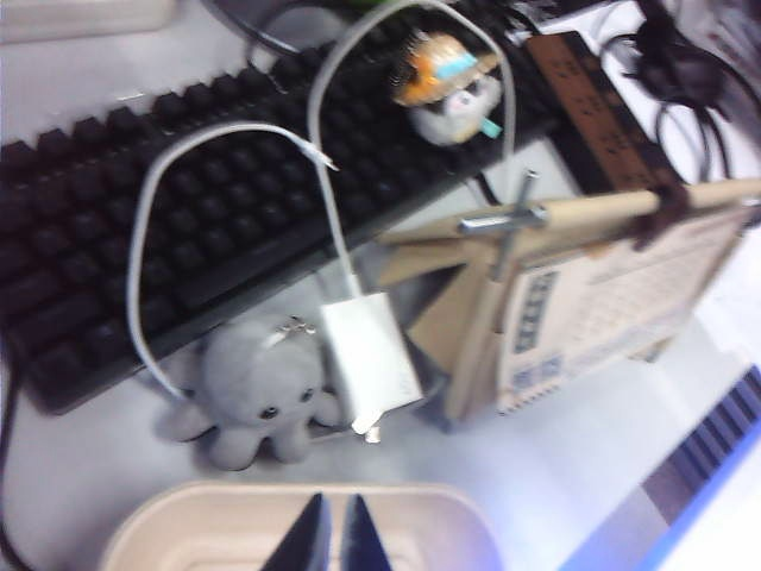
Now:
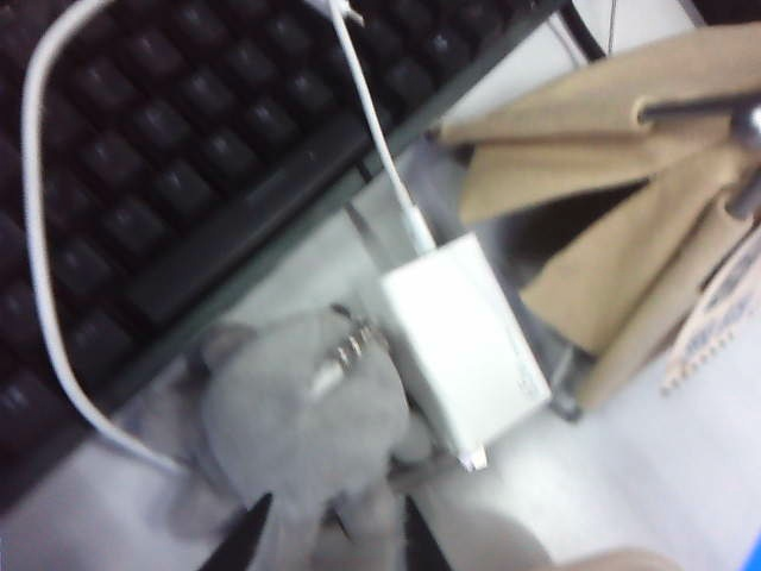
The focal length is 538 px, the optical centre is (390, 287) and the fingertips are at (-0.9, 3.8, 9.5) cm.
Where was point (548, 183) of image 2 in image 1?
[423, 264]
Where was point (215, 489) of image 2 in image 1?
[202, 407]
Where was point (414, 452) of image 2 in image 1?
[328, 418]
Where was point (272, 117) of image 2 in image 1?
[276, 212]
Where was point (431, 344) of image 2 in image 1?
[346, 349]
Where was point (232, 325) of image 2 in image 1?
[231, 327]
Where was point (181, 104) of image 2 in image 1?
[226, 198]
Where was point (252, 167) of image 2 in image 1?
[259, 236]
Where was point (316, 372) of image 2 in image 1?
[267, 335]
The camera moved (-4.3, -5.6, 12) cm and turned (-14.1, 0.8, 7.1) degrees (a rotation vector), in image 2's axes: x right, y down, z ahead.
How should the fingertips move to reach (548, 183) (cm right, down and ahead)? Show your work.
Same point in image 1: (423, 264)
Lens distortion: small
Corrected for the turn = (423, 264) rotated by (14.1, -0.8, -7.1) degrees = (405, 124)
Parallax in x = 405 − 548 = -143 px
Pixels from centre = 405 − 390 = 15 px
Depth = (focal length × move right − pixels from centre × move ahead) / parallax = (538 × (-4.3) − 15 × 12) / (-143) = (-2313.4 − 180) / (-143) = -2493.4 / (-143) = 17.4 cm
Right of the camera = (x − centre x) × depth / focal length = (548 − 390) × 17.4 / 538 = 5.1 cm
Down from the camera = (y − centre y) × depth / focal length = (183 − 287) × 17.4 / 538 = -3.4 cm
From the fingertips = (right, down, depth) − fingertips = (5.1, -3.4, 17.4) − (-0.9, 3.8, 9.5) = (6.0, -7.2, 7.9) cm
If I closed now, would that point be between the fingertips? no
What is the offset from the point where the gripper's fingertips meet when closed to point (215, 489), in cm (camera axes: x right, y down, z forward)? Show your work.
Same point in image 1: (202, 407)
Lens distortion: small
Corrected for the turn = (202, 407) rotated by (14.1, -0.8, -7.1) degrees = (207, 295)
Parallax in y = 295 − 489 = -194 px
Pixels from centre = 295 − 287 = 8 px
Depth = (focal length × move down − pixels from centre × move ahead) / parallax = (538 × (-5.6) − 8 × 12) / (-194) = (-3012.8 − 96) / (-194) = -3108.8 / (-194) = 16.0 cm
Right of the camera = (x − centre x) × depth / focal length = (215 − 390) × 16.0 / 538 = -5.2 cm
Down from the camera = (y − centre y) × depth / focal length = (489 − 287) × 16.0 / 538 = 6.0 cm
From the fingertips = (right, down, depth) − fingertips = (-5.2, 6.0, 16.0) − (-0.9, 3.8, 9.5) = (-4.3, 2.2, 6.5) cm
If I closed now, would that point be between the fingertips? no
